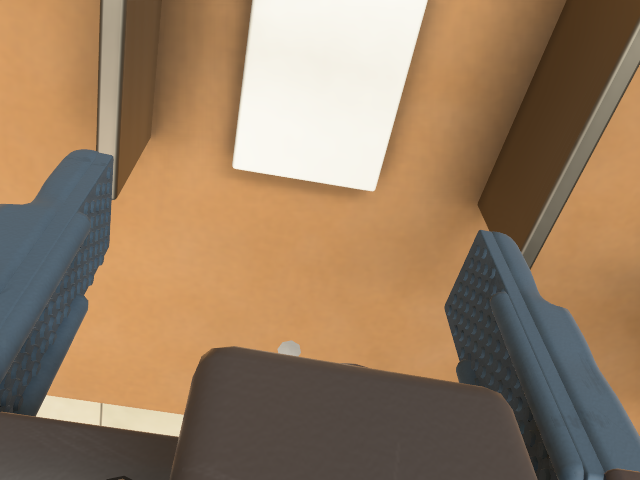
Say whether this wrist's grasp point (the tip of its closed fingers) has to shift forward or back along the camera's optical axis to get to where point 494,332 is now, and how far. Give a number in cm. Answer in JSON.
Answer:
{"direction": "back", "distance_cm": 2.2}

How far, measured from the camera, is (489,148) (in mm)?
331

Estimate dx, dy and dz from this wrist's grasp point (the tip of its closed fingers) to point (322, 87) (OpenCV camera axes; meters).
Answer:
(0.008, -0.075, 0.137)

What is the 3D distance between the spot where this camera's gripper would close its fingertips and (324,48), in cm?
15.6

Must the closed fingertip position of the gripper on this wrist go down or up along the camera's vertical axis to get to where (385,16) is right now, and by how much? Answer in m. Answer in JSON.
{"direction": "up", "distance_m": 0.104}

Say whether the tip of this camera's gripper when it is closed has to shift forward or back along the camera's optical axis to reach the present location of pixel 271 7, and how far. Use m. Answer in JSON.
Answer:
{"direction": "forward", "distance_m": 0.115}

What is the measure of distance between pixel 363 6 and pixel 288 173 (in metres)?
0.094

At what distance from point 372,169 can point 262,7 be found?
10.0cm

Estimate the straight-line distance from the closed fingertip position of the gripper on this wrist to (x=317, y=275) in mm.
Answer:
222

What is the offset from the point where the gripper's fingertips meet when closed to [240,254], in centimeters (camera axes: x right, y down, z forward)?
(-4.2, 1.0, 21.1)

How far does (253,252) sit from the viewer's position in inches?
14.49

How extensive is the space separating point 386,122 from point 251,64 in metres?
0.074

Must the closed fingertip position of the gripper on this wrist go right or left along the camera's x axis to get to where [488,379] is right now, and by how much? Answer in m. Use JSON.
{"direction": "right", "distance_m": 0.045}

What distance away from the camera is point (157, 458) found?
2.68 inches

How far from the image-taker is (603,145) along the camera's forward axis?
1.084 feet

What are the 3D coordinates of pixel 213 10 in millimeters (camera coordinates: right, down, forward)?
(-52, -112, 288)

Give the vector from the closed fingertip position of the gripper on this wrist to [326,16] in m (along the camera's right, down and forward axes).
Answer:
(0.010, -0.104, 0.118)

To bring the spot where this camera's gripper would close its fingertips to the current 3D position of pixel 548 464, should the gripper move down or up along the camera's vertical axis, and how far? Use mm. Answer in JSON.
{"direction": "down", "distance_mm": 41}

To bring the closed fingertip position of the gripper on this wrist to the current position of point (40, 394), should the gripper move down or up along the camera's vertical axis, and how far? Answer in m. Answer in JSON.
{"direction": "down", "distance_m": 0.030}

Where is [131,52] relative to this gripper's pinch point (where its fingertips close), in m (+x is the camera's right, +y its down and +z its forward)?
(-0.070, -0.076, 0.084)
